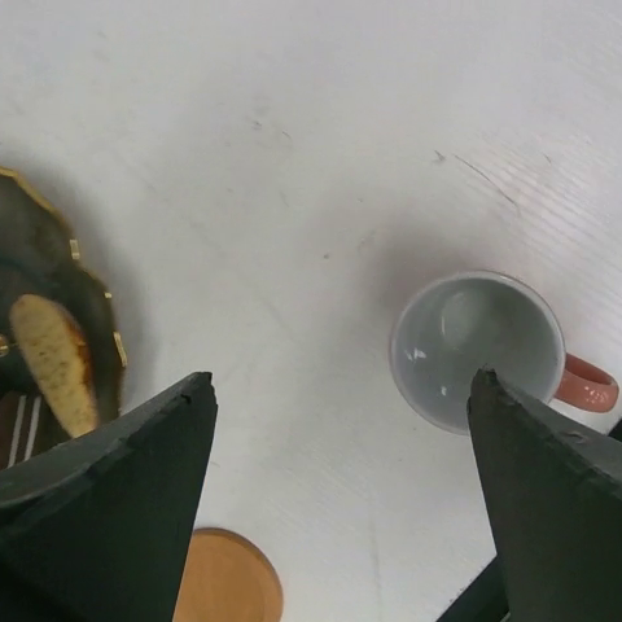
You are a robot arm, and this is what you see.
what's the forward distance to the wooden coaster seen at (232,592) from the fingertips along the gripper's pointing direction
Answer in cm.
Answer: 1.2 centimeters.
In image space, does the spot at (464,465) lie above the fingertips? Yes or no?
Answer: No.
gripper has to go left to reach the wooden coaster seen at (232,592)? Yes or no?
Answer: Yes.
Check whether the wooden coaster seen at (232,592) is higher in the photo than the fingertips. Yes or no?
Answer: No.
